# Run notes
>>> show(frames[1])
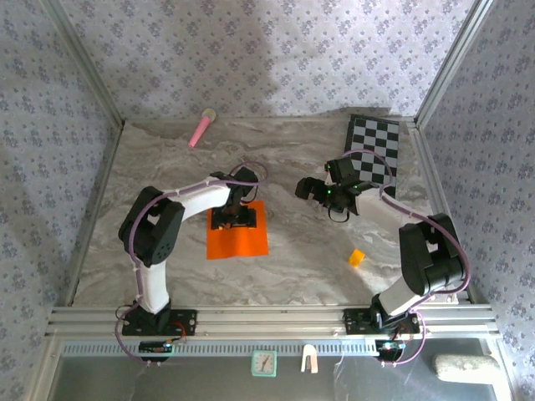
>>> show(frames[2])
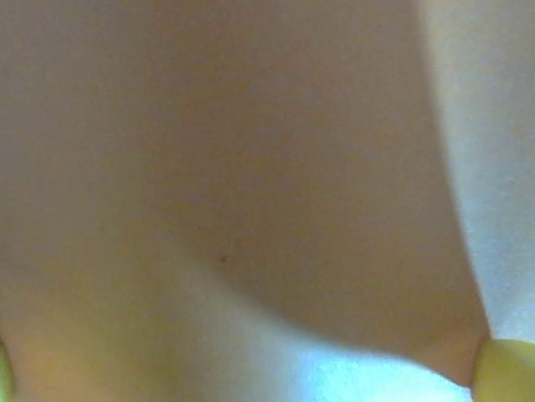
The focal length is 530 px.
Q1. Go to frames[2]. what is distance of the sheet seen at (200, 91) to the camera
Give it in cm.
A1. 7.1

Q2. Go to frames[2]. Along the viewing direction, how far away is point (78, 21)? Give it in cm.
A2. 6.6

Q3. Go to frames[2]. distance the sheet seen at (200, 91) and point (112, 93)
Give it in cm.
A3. 1.2

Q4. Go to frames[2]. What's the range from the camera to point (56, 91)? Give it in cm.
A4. 7.0

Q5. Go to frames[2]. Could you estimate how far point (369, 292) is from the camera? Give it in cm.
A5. 8.7

